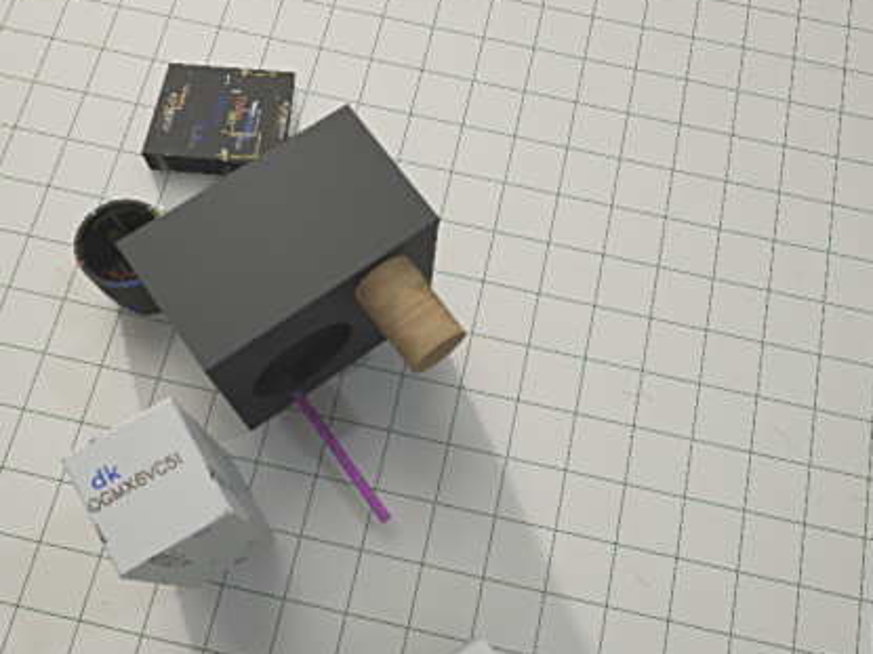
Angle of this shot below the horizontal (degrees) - 70°
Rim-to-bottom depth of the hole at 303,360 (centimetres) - 0.8 centimetres
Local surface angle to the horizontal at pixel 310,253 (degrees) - 0°
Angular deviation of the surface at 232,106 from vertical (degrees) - 76°
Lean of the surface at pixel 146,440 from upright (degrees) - 90°
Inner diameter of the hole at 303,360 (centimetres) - 4.6 centimetres
